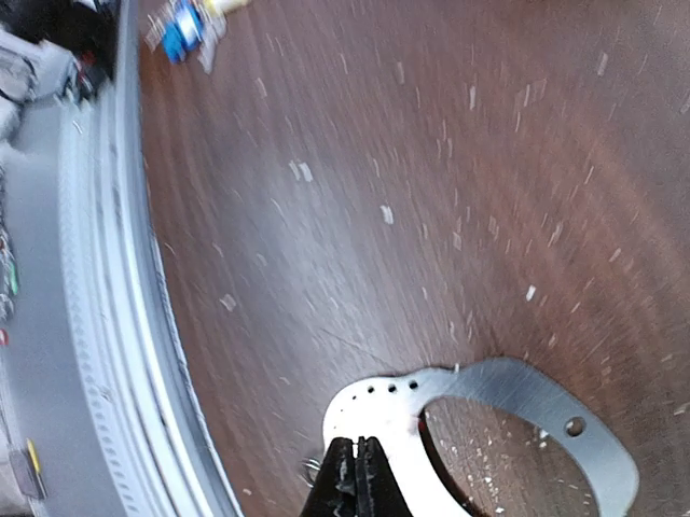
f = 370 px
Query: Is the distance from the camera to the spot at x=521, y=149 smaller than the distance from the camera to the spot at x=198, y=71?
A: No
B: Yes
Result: B: Yes
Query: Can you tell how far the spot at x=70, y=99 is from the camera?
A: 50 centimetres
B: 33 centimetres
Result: B: 33 centimetres
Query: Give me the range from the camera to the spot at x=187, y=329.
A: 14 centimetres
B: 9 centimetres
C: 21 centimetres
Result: C: 21 centimetres
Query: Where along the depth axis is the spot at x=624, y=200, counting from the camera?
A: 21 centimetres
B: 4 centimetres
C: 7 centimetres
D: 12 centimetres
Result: D: 12 centimetres
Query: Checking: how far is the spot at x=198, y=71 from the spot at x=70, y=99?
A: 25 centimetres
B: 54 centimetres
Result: A: 25 centimetres
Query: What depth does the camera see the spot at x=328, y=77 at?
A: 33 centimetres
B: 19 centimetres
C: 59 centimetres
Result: B: 19 centimetres
